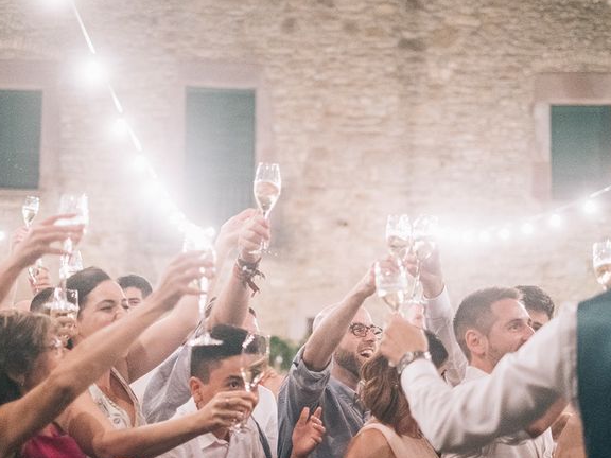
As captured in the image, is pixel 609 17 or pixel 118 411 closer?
pixel 118 411

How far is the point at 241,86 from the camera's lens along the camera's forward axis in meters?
9.42

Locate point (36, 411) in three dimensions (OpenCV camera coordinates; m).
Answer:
(-0.67, 0.45, 2.05)

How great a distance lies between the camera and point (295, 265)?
9.15 m

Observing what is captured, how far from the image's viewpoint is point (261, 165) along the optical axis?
3.04 metres

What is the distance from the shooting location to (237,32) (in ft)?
31.0

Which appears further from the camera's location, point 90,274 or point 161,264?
point 161,264

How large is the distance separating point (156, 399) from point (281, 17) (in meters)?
6.78

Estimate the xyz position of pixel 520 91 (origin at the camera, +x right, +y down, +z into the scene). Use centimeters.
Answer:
(246, -157, 943)

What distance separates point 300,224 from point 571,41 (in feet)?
12.4

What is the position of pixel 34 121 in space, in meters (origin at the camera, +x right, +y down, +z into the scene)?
(-3.12, -1.24, 9.55)

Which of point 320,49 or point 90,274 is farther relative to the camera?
point 320,49

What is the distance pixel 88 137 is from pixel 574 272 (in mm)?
5676

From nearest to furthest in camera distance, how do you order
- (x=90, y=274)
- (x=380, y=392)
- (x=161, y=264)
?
(x=380, y=392)
(x=90, y=274)
(x=161, y=264)

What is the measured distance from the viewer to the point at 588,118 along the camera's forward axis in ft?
31.8

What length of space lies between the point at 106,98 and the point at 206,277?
25.4 feet

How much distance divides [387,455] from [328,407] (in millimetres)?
713

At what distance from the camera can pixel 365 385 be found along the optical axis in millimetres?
2899

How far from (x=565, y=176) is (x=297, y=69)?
338cm

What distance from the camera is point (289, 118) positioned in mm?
9361

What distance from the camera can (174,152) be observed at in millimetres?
9427

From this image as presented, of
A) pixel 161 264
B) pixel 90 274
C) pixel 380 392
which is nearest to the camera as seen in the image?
pixel 380 392

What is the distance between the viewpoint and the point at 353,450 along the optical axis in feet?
8.90
